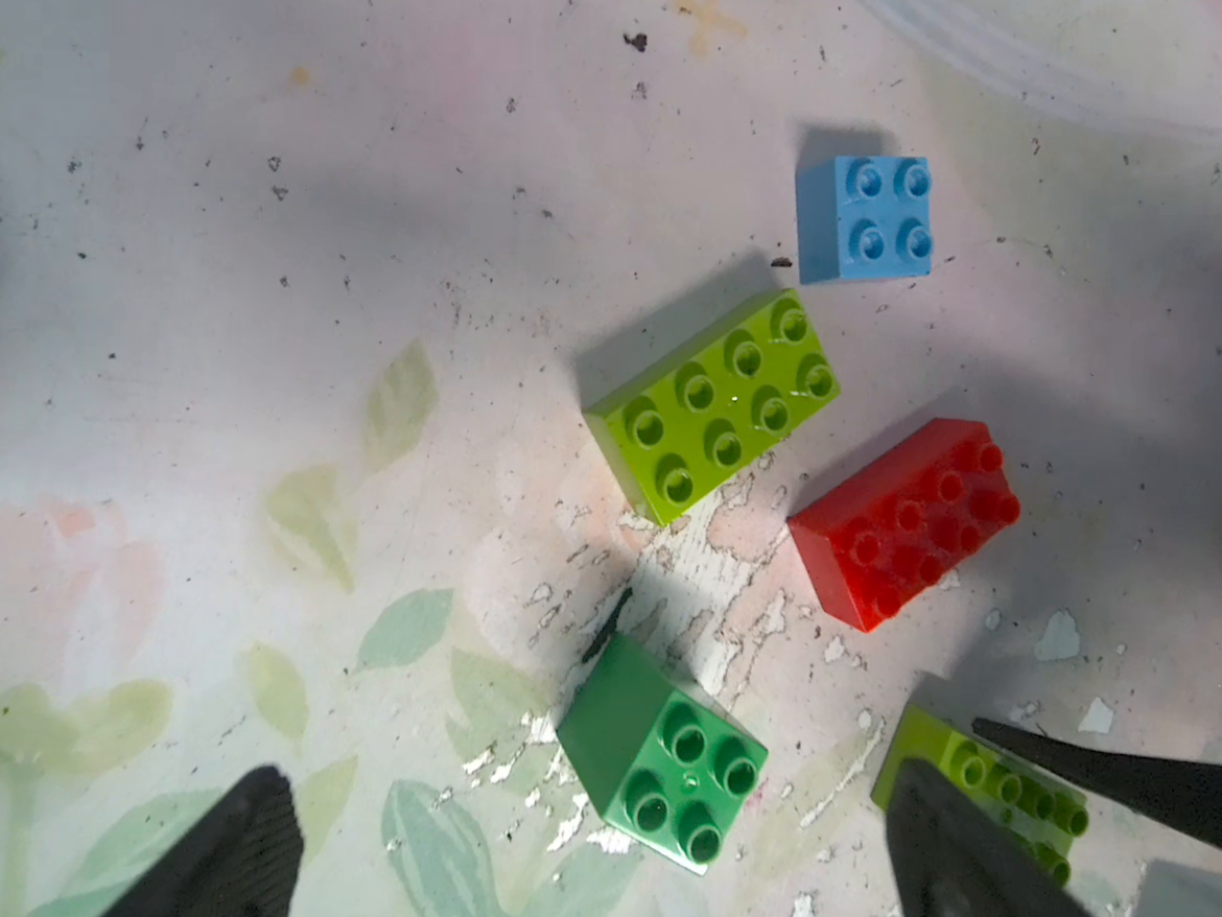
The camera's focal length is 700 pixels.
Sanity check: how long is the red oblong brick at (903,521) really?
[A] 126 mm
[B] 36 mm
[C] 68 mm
[C]
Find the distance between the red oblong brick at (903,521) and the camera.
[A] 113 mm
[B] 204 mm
[B]
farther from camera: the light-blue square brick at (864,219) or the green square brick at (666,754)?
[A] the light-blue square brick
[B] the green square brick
[A]
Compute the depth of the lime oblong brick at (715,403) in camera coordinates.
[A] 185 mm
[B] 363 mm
[A]
